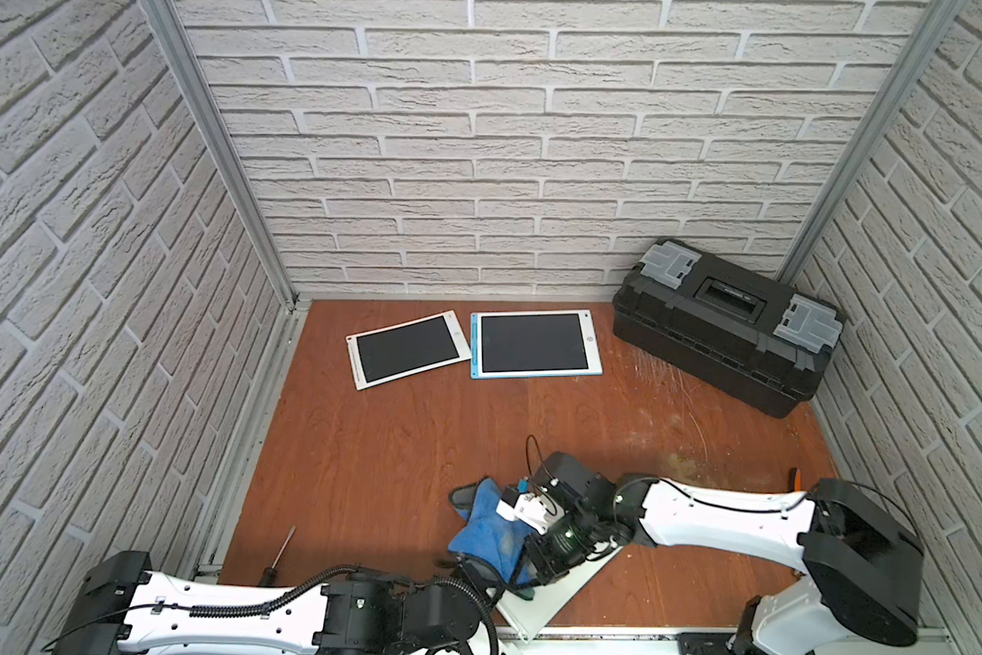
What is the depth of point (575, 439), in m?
1.005
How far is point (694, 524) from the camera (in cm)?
53.9
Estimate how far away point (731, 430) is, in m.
1.010
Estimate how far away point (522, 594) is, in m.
0.739
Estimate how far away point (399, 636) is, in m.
0.555
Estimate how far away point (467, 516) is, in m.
0.840
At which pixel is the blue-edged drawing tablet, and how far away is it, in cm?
(503, 344), 113.8 cm
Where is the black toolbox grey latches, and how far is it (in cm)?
(769, 346), 92.7 cm
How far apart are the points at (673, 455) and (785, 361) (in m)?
0.266
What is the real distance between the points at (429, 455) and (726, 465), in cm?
56.1
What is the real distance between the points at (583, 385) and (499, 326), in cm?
24.4
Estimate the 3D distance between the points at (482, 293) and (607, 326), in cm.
31.7
